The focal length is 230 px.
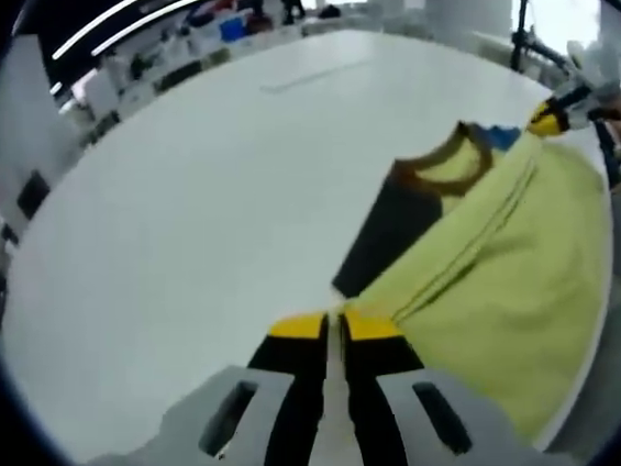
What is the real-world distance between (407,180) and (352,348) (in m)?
0.150

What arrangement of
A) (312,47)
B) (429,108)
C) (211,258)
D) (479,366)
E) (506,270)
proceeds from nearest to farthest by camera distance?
(479,366) < (506,270) < (211,258) < (429,108) < (312,47)

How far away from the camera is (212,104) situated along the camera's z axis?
398 millimetres

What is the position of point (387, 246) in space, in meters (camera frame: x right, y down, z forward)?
(0.052, 0.010, 0.154)

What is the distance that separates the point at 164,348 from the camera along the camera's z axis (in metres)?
0.138

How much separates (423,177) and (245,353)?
0.196 m

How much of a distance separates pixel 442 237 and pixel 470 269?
1.21 inches

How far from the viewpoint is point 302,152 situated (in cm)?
24.0

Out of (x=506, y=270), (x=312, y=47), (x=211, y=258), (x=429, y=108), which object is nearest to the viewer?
(x=506, y=270)

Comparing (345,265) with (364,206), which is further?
(364,206)

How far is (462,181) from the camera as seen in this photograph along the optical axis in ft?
0.569

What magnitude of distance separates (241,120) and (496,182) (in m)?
0.342

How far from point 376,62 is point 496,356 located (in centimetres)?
57.9

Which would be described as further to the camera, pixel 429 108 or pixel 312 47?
pixel 312 47

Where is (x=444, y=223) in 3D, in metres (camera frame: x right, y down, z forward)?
(0.089, -0.005, 0.138)

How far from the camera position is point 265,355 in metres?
0.078

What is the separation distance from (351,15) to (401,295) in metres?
3.002

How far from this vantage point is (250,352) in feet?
0.436

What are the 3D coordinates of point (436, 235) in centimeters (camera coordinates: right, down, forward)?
(8.0, 0.3, 13.4)

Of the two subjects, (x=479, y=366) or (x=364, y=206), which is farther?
(x=364, y=206)

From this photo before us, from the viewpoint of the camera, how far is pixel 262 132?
11.08 inches

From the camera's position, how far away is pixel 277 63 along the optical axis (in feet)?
1.713

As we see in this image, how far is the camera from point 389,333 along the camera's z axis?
0.088 m
